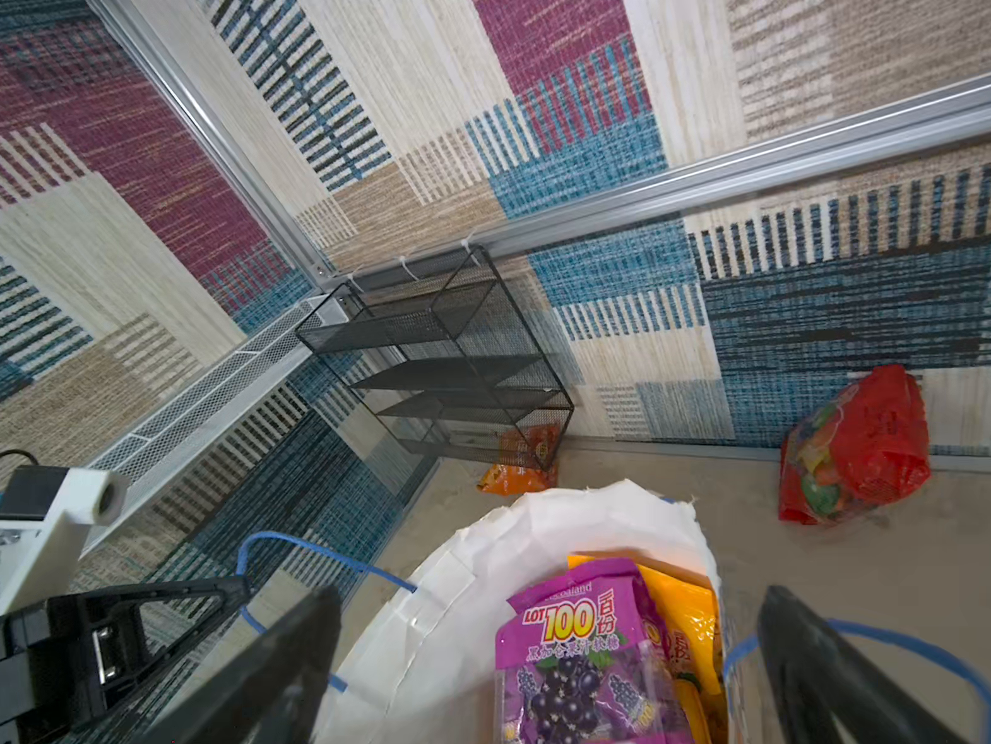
**Which way does the red packet at (853,446) slide in the picture if it's pulled away from the yellow-orange mango packet at (683,616), left or right?
Options: right | left**
right

**After trading the spots of the red packet at (853,446) and the yellow-orange mango packet at (683,616), which way would the yellow-orange mango packet at (683,616) have moved in the picture, right or left?
Options: right | left**
right

**A caption banner slides in from one edge of the photo. From which edge, top or bottom, must it come to cover the red packet at (853,446) before the yellow-orange mango packet at (683,616)?
Options: bottom | top**
top

